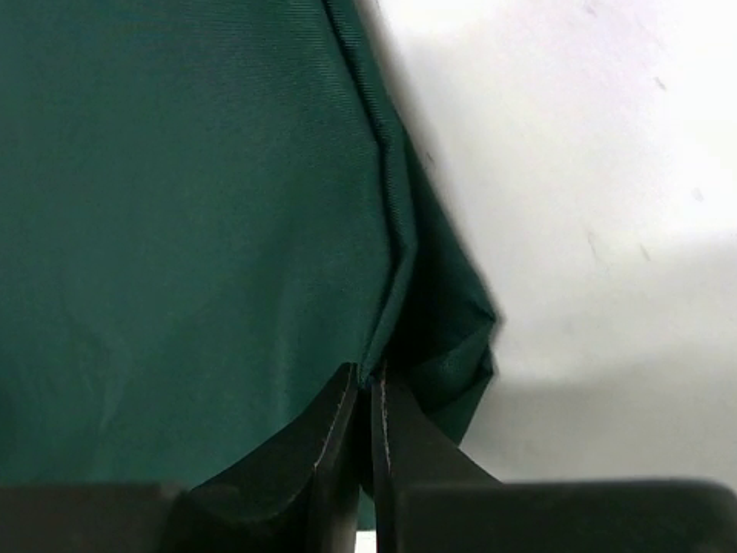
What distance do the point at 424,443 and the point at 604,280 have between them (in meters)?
0.062

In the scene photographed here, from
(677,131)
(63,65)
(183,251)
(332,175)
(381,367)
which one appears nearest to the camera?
(677,131)

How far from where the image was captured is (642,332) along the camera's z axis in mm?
125

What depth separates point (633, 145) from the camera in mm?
121

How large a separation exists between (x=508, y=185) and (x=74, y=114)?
0.206 m

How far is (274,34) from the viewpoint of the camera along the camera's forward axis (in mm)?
173

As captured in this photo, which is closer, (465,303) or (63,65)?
(465,303)

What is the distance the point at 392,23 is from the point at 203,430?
0.551 ft

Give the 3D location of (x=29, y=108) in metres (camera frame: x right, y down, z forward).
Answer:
(-0.159, -0.079, 0.292)

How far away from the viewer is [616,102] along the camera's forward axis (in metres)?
0.123

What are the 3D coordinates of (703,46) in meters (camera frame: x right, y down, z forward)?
(0.063, -0.043, 0.111)

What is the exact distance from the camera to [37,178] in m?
0.305

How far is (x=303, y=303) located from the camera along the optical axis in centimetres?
18.2

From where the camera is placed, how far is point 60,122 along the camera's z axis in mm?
275

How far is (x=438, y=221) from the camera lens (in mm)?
152

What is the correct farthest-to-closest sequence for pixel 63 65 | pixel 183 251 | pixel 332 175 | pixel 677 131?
pixel 63 65 → pixel 183 251 → pixel 332 175 → pixel 677 131

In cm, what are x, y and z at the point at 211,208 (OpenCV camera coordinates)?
(-5.3, -2.3, 20.9)

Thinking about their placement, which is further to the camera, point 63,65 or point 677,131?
point 63,65

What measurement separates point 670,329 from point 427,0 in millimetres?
95

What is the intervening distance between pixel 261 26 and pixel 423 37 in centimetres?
5.1

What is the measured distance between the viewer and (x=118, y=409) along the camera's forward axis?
0.958 feet

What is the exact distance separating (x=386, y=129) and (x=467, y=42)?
0.094 ft

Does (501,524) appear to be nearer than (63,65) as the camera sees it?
Yes
